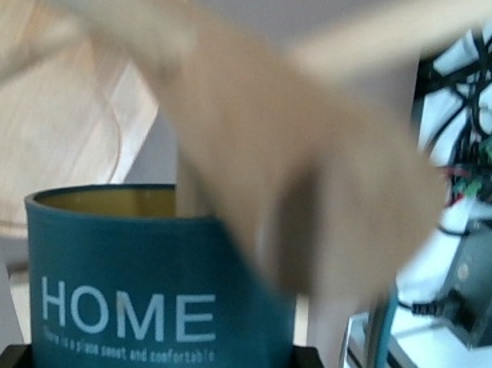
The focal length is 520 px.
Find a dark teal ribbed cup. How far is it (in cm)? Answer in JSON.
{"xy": [160, 339], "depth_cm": 11.5}
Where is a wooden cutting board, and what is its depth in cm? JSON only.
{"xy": [70, 123], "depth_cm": 33.3}
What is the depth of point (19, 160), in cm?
33.6
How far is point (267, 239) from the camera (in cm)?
6.0
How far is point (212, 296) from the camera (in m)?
0.115
